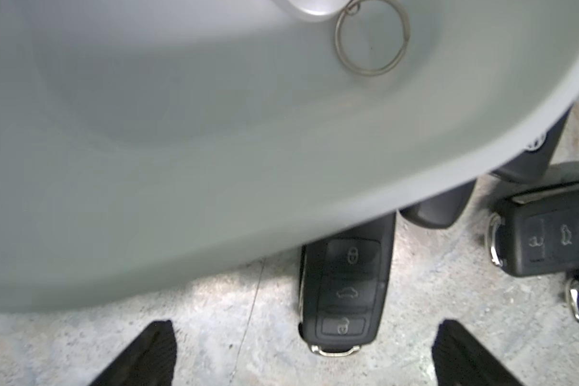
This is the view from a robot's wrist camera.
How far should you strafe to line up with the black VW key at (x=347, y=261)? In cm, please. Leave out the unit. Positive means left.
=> -1.7
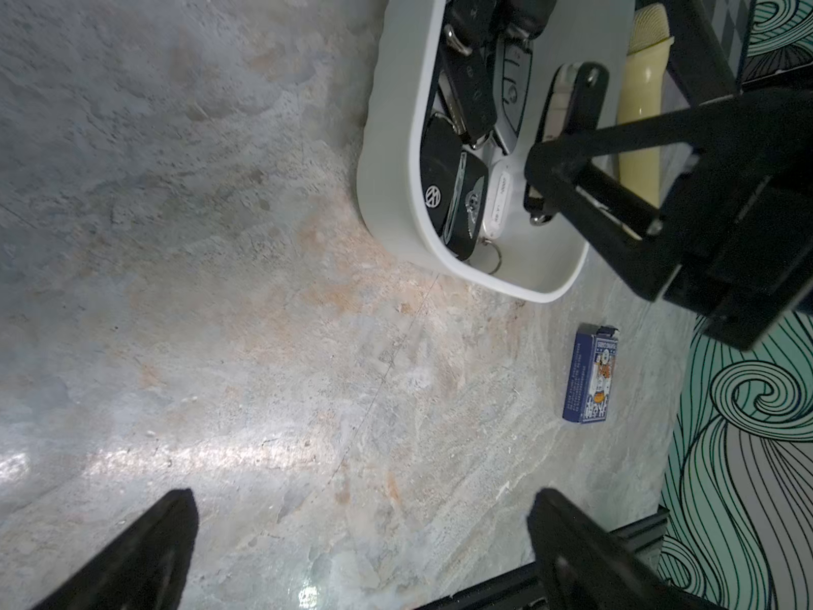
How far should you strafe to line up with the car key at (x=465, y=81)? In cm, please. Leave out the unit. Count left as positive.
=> -6.7
